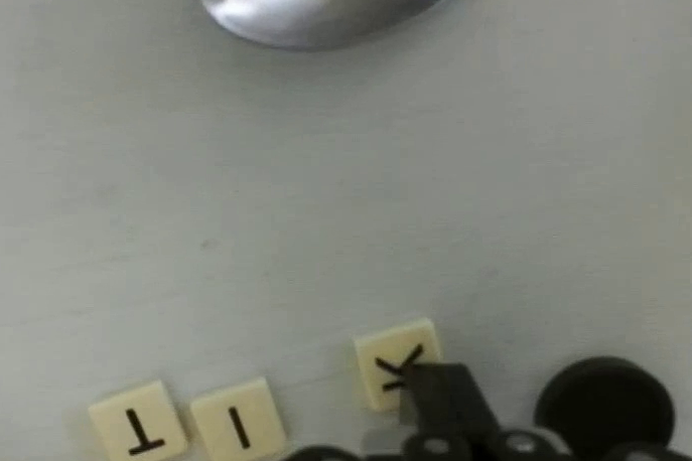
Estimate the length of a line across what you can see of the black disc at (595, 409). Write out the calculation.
Physical size ≈ 3.1 cm
Edge pixels: (536, 424), (668, 391)
Size in pixels = √((668 - 536)² + (424 - 391)²) = 136 px
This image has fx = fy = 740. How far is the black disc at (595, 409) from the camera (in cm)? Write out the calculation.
Distance = focal length · physical size / size in pixels = 740 · 3.1 / 136 = 16.9 cm
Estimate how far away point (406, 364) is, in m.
0.171
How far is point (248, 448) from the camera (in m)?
0.176
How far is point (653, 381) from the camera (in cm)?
17.1
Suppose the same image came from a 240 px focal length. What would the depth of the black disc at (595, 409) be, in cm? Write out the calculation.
Distance = focal length · physical size / size in pixels = 240 · 3.1 / 136 = 5.5 cm
